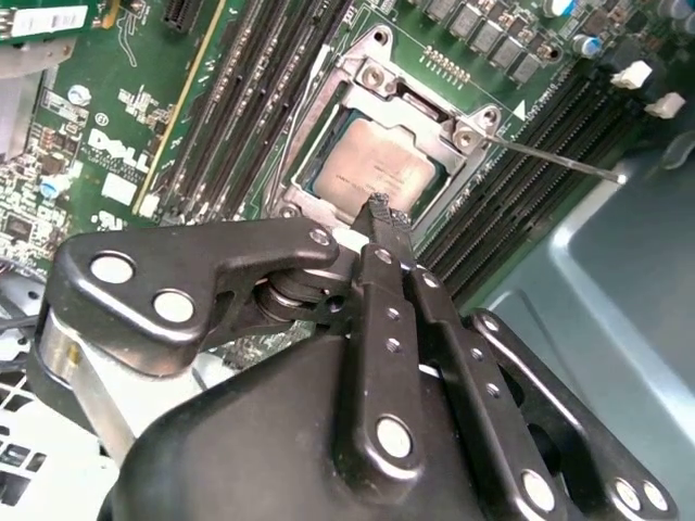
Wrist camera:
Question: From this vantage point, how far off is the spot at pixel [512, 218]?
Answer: Somewhere near 203 millimeters.

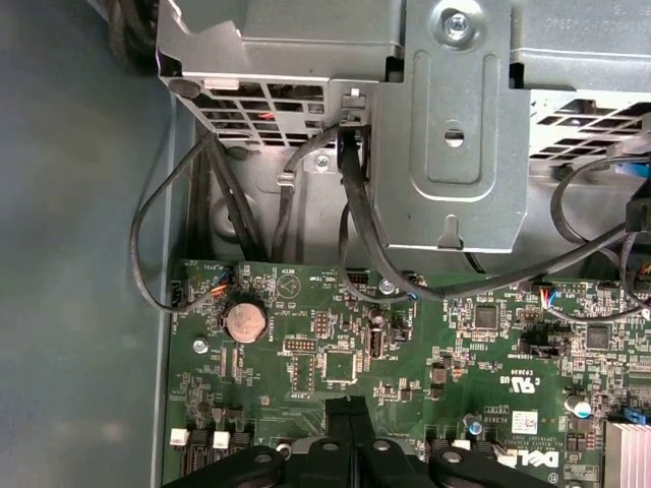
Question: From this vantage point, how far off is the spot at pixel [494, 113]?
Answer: Somewhere near 126 millimeters.

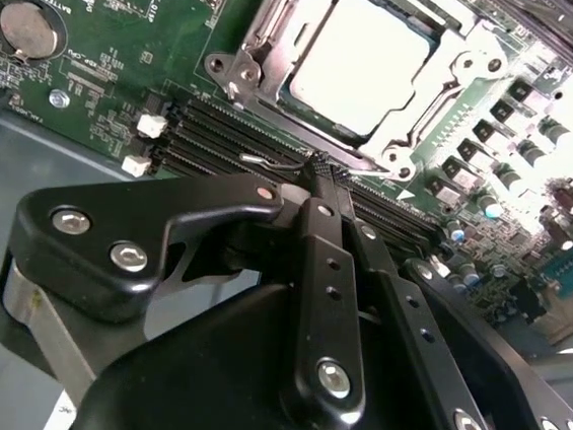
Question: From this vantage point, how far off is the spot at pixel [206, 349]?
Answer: Somewhere near 66 millimeters.

